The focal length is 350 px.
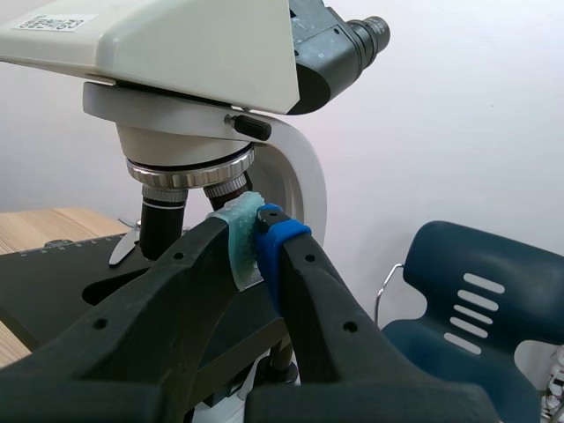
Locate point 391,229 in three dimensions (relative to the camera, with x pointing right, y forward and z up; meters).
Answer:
(0.340, 1.123, -0.065)

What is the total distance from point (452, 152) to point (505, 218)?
0.259 metres

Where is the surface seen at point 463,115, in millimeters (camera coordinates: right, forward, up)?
(518, 1007, 279)

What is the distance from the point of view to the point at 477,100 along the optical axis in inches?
39.00

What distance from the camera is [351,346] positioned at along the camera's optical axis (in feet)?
0.202

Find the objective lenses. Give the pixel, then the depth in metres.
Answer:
(163, 221), 0.179 metres

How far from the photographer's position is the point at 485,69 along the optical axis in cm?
96.9

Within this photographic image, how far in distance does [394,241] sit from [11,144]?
4.164 feet

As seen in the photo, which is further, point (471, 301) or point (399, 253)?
point (399, 253)

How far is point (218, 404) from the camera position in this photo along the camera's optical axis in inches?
9.62

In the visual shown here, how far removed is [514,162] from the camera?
3.294 ft

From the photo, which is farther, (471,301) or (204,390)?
(471,301)

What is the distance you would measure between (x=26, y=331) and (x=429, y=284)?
1.066 m

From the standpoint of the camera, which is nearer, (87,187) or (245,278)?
(245,278)

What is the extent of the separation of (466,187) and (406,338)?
1.635ft

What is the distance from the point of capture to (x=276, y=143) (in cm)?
19.8

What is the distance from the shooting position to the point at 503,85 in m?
0.968

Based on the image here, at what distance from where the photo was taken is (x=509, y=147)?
997 mm
